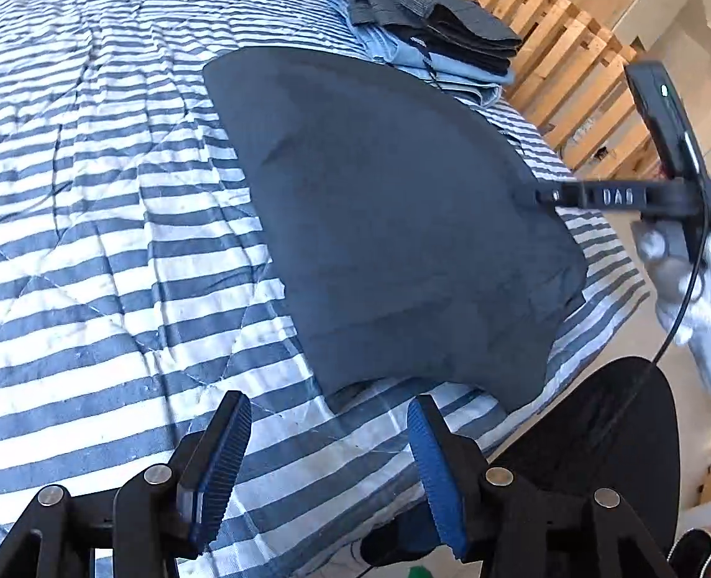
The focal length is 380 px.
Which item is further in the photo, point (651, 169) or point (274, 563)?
point (651, 169)

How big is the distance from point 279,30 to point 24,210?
1.149ft

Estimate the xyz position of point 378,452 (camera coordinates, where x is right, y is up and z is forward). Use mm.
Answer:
(11, -74, 165)

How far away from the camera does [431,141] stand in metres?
0.239

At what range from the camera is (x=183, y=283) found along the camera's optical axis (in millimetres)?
167

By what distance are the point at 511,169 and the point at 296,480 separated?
0.241 meters

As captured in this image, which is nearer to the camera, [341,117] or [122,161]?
[122,161]

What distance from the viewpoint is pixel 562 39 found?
54.3cm

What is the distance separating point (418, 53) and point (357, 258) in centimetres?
35.9

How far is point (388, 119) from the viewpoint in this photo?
0.766 ft

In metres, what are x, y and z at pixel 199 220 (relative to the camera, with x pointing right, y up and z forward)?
(-0.081, 0.036, 0.189)

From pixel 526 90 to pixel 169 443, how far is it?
79.7 cm

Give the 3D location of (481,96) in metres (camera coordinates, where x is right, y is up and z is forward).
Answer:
(0.191, 0.285, 0.507)

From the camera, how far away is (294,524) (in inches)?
5.16

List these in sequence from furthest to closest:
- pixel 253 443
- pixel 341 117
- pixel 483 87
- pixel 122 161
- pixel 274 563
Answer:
pixel 483 87 → pixel 341 117 → pixel 122 161 → pixel 253 443 → pixel 274 563

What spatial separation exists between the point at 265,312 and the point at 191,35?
29.5cm

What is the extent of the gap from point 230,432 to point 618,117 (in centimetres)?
73.8

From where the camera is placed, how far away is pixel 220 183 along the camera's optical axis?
0.681 feet

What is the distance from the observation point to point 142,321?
0.150 metres

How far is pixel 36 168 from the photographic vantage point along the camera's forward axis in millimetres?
152

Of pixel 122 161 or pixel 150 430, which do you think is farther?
pixel 122 161

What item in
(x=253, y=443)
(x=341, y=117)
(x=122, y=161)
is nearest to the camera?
(x=253, y=443)

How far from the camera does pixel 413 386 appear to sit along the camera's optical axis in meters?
0.193
